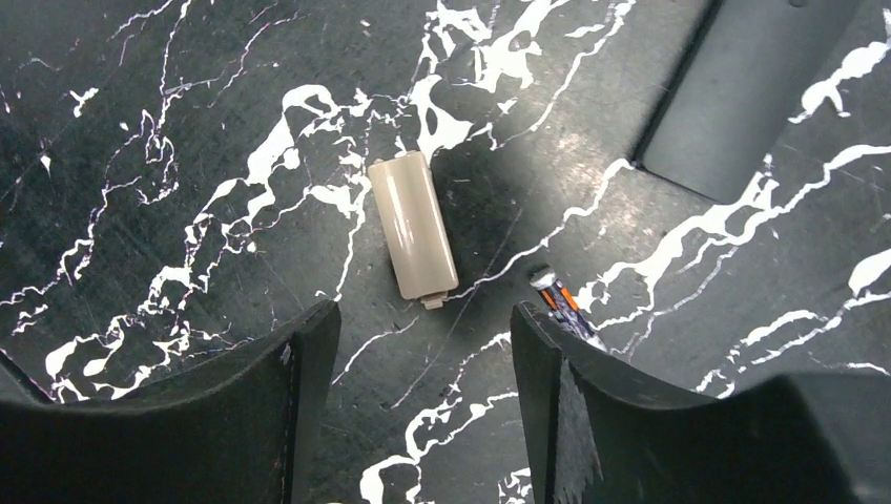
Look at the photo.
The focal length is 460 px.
Input: Determine whether the battery at <561, 301> is within 3.9 centimeters of the end-effector fingertips. True or false?
Output: False
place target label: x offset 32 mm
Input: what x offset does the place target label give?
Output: The x offset is 32 mm.
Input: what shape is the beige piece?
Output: It's a long rectangle with a small tab on one end.
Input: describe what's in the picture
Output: A dark marble-look surface with white veins holds a beige plastic piece, a small battery with an orange stripe and a flat black object, with two black gripper fingers at the bottom.
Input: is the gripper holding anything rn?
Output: No, the gripper's jaws are open and nothing is gripped between them.
